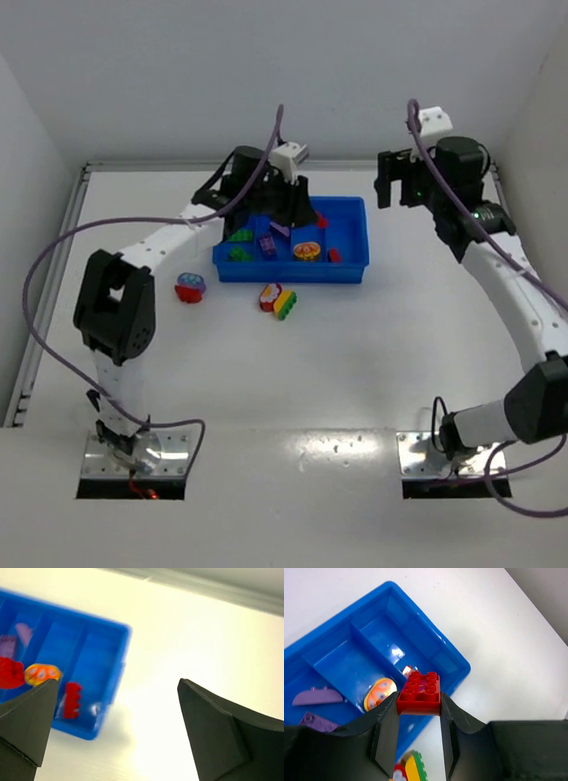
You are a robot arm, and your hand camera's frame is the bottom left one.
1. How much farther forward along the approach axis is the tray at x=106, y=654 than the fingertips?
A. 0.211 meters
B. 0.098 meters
A. 0.211 meters
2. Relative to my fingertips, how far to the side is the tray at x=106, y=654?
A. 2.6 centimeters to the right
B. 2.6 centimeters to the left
B. 2.6 centimeters to the left
